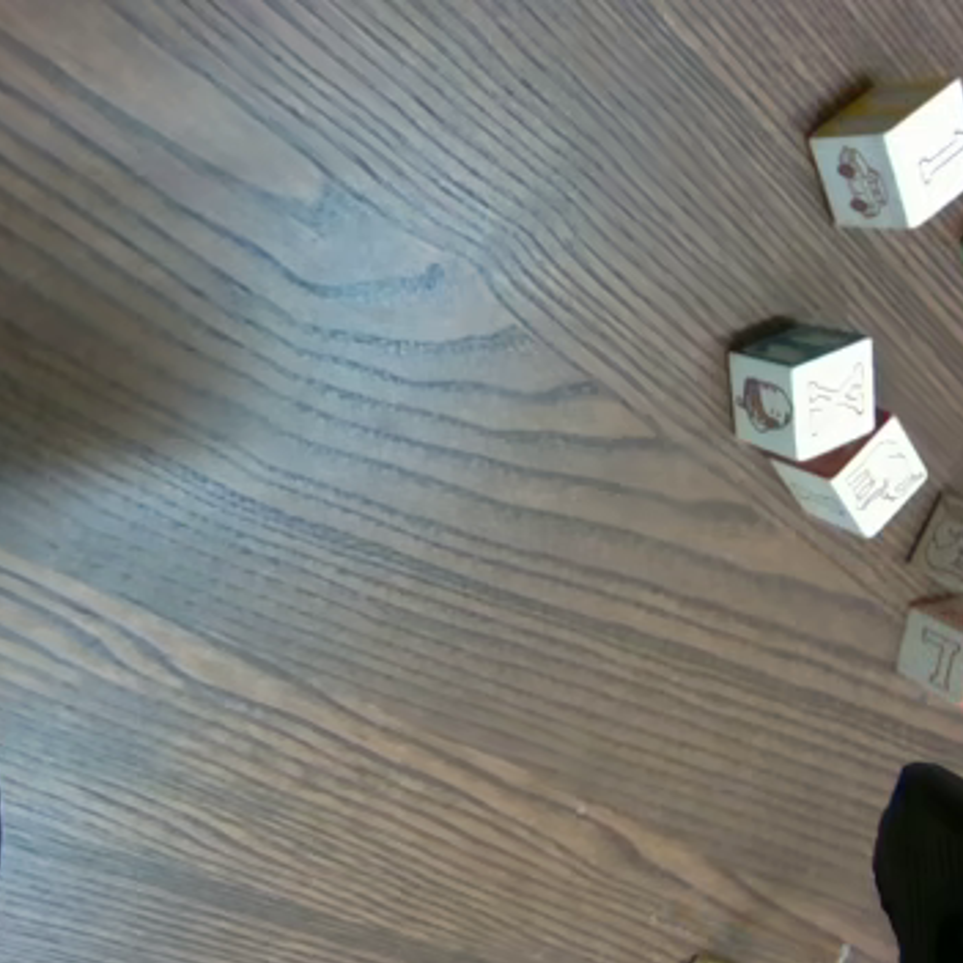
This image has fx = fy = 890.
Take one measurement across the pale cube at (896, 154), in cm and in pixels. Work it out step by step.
Real size ≈ 4.4 cm
Endpoints: (878, 86), (916, 227)
Size in pixels = √((916 - 878)² + (227 - 86)²) = 146 px
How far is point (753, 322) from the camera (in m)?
0.281
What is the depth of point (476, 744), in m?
0.296
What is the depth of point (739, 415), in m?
0.285
